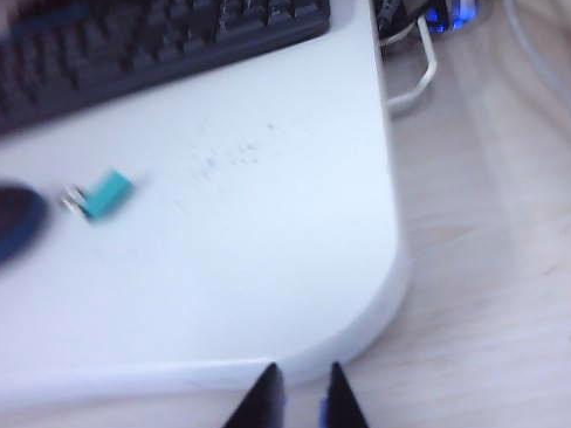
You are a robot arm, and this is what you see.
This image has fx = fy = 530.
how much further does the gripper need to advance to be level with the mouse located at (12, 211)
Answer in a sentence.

Only counting the approach direction, the mouse located at (12, 211) is forward of the fingertip plane by 15.6 cm.

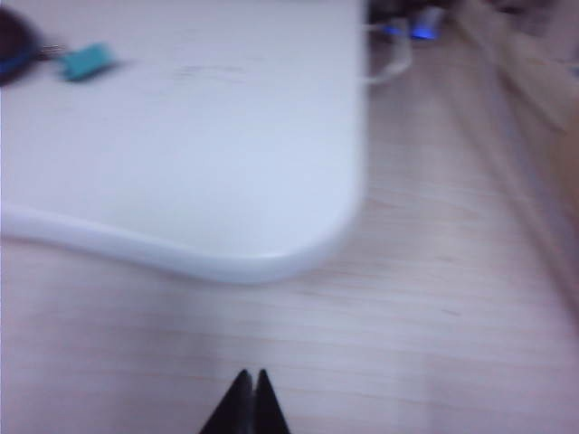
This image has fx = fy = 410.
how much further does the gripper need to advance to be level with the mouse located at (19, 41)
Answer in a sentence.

Only counting the approach direction, the mouse located at (19, 41) is forward of the fingertip plane by 17.2 cm.

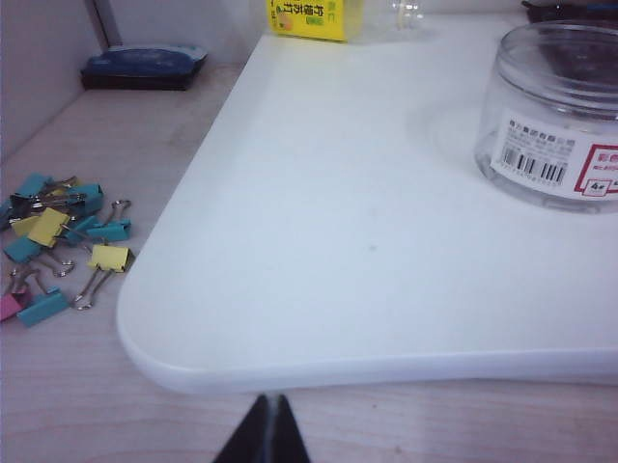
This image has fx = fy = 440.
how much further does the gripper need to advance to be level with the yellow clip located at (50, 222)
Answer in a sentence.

Only counting the approach direction, the yellow clip located at (50, 222) is forward of the fingertip plane by 20.3 cm.

